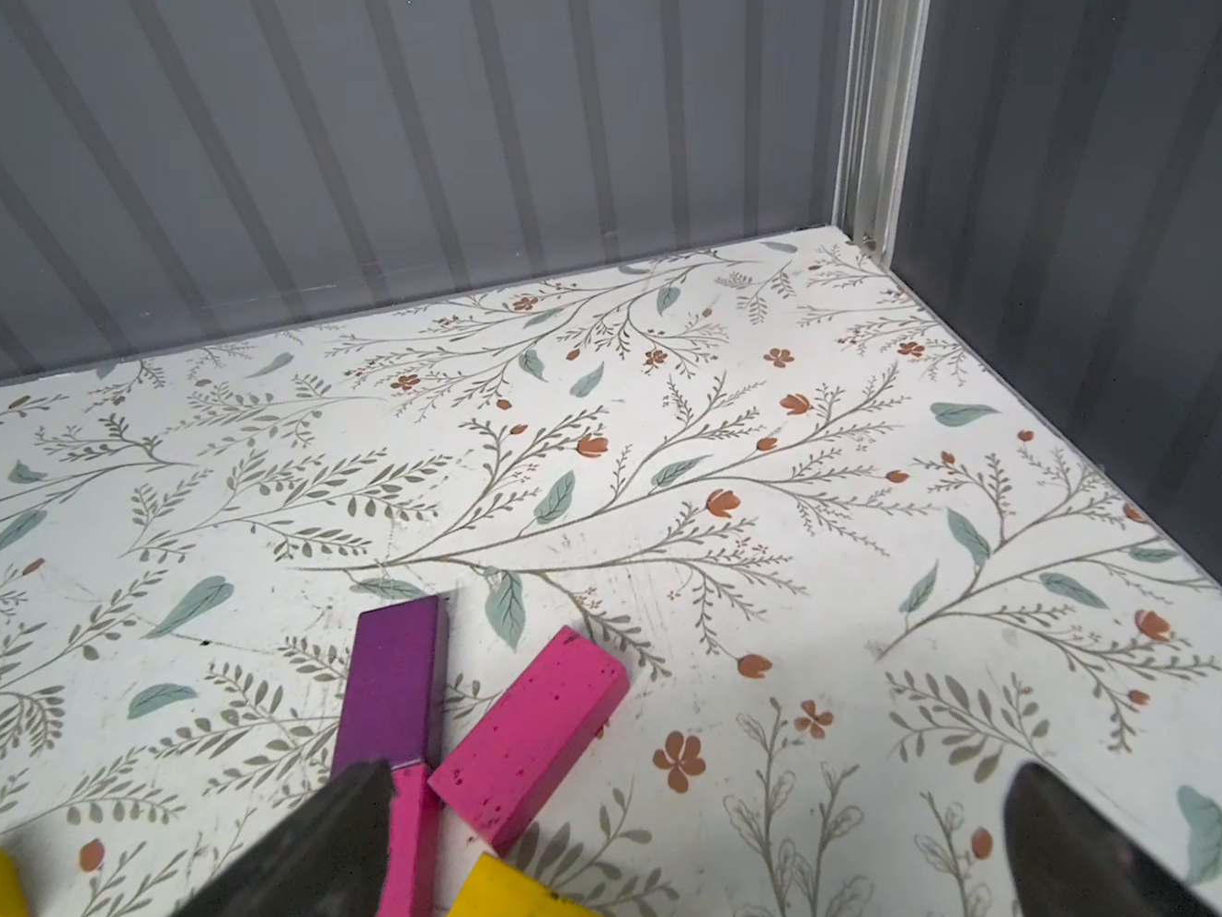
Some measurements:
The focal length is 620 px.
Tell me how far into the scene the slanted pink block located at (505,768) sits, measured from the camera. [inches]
7.4 in.
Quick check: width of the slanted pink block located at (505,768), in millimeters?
31 mm.
